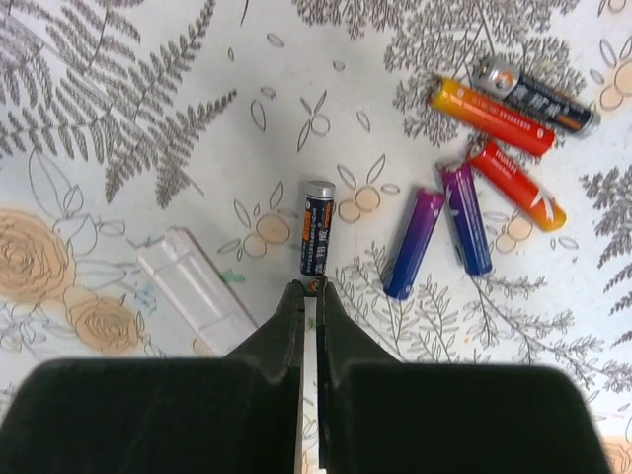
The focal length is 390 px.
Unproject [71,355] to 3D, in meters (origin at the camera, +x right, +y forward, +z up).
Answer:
(-0.105, 0.165, -0.049)

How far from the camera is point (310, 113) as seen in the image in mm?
130

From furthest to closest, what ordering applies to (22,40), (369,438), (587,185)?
(587,185) → (22,40) → (369,438)

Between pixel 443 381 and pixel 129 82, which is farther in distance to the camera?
pixel 129 82

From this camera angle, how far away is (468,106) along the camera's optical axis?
0.399ft

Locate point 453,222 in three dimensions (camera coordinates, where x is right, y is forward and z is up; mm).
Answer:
(50, 142, 7)

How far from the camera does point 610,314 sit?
0.165 meters

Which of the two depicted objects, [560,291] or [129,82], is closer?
[129,82]

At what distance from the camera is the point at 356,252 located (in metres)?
0.150

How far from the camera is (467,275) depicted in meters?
0.156

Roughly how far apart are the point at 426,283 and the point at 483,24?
93 mm

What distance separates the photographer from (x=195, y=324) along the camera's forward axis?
6.26 inches

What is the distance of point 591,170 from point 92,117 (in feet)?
0.579

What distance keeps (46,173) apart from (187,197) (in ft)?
0.161

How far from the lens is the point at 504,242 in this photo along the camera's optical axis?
15.1cm

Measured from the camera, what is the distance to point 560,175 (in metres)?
0.141

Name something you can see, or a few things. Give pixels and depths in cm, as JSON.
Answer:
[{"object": "white flat strip", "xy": [198, 290], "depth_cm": 15.2}]

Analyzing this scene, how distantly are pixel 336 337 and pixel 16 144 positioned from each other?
0.416ft
